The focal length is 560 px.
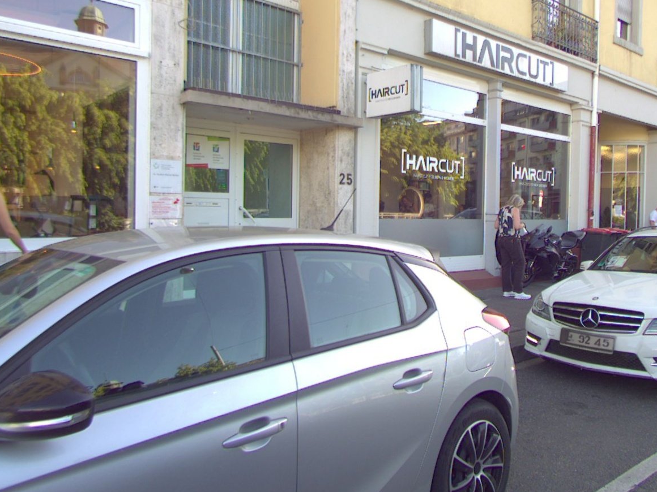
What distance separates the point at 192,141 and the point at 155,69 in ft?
4.31

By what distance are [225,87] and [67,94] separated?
3314 mm

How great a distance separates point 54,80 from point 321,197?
5457mm

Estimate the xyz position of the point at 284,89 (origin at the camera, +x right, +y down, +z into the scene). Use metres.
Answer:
(-0.67, -2.32, 8.57)

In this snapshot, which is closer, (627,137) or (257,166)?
(257,166)

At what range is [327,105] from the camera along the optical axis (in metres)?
7.78

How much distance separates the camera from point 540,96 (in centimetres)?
1083

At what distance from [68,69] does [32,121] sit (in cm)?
291

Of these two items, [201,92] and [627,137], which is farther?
[627,137]

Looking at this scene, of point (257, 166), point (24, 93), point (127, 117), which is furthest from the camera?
point (24, 93)

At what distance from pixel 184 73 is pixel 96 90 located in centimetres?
228

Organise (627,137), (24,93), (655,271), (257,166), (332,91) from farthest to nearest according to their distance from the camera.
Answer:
(627,137)
(24,93)
(257,166)
(332,91)
(655,271)

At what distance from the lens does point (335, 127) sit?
25.2ft

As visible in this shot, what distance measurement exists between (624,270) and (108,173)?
6.32m

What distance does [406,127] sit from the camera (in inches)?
613

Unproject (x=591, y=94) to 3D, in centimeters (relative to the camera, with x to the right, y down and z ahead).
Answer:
(569, -317, 1167)

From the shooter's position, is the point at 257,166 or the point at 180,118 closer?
the point at 180,118

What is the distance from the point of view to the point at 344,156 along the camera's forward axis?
7.73 meters

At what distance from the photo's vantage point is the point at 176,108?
6284 mm

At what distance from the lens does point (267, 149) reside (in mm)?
9198

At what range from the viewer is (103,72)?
7.61m

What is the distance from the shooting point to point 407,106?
724 centimetres

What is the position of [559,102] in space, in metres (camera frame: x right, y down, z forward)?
(4.82, -2.88, 11.30)
